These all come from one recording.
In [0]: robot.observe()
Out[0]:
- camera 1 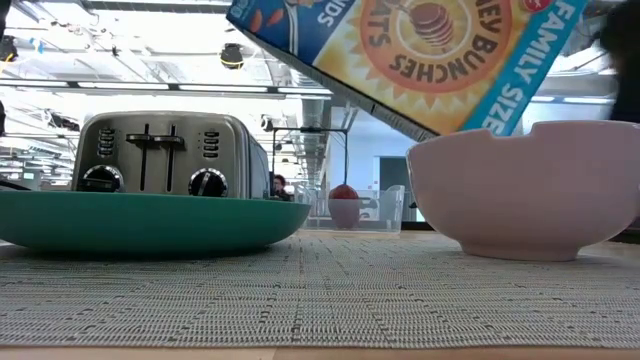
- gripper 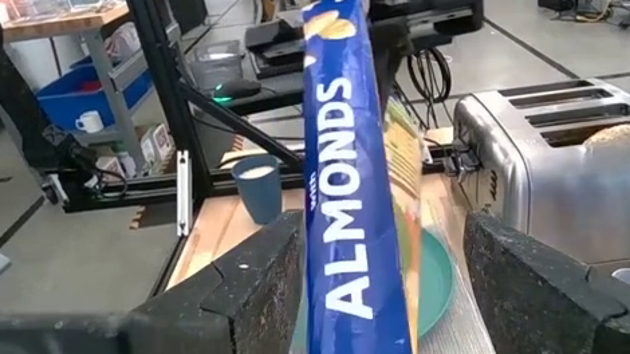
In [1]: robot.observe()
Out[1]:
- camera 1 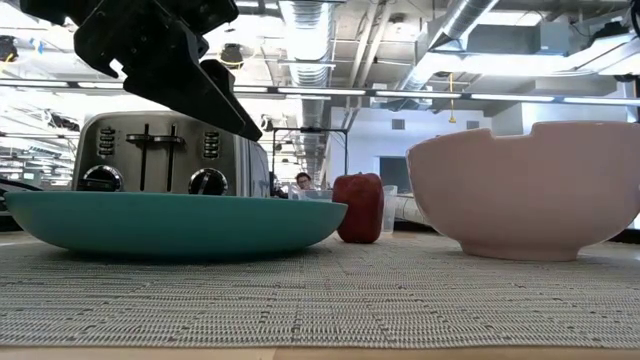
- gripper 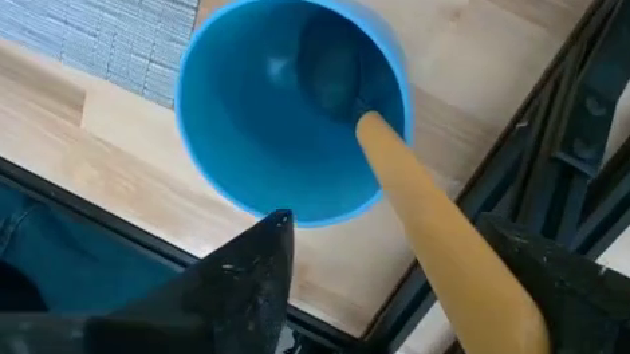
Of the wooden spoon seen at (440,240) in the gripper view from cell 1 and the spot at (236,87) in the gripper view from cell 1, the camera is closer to the wooden spoon seen at (440,240) in the gripper view from cell 1.
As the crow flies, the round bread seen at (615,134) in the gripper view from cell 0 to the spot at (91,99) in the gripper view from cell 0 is 274 centimeters.
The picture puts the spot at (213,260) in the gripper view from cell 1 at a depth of 8 centimeters.
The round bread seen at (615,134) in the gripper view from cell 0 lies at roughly 50 centimeters from the camera.
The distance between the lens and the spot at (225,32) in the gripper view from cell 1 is 15 centimeters.
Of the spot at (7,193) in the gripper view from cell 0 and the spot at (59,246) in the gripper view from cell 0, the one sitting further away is the spot at (7,193) in the gripper view from cell 0.
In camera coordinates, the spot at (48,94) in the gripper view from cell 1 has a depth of 29 centimeters.
